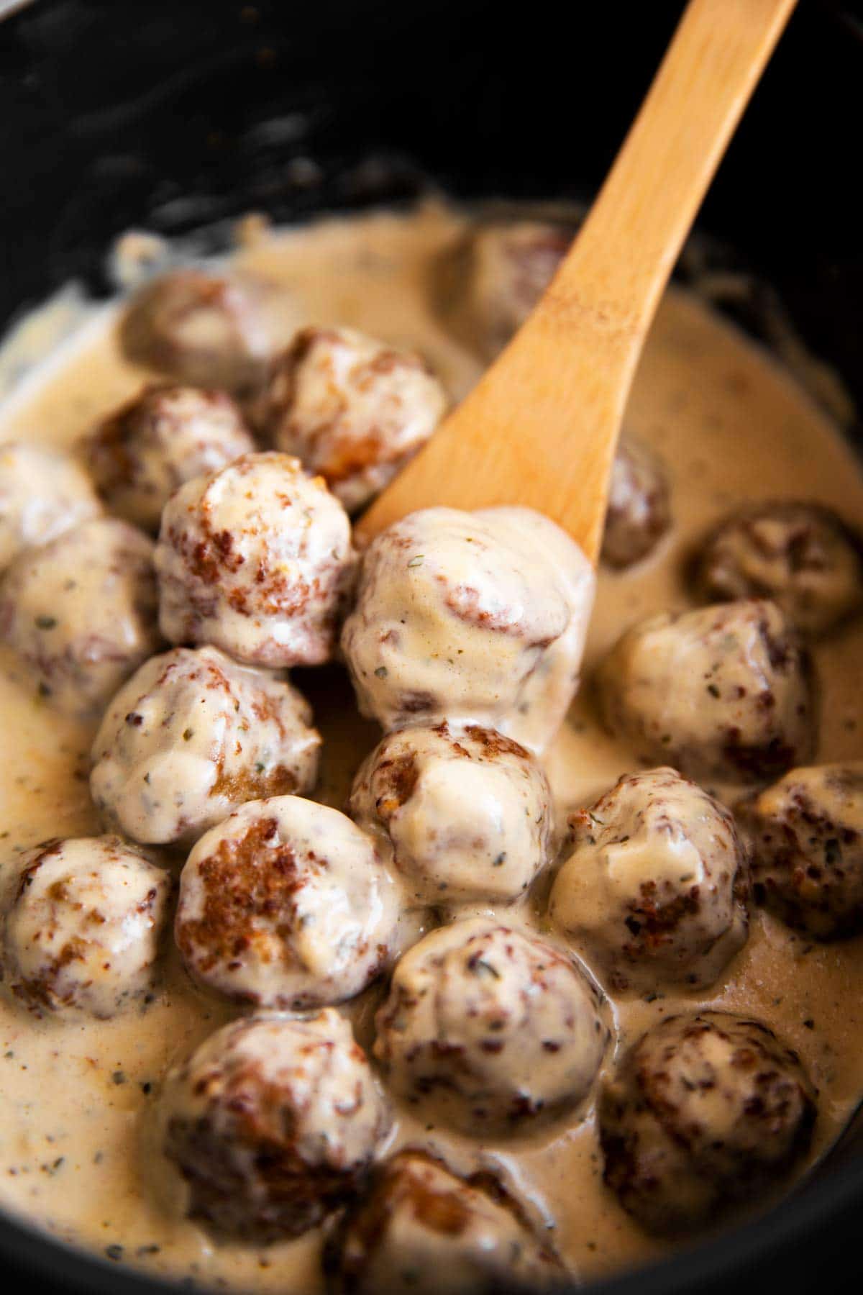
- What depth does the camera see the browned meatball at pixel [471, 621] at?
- 26.9 centimetres
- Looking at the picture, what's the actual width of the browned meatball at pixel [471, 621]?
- 3.7 centimetres
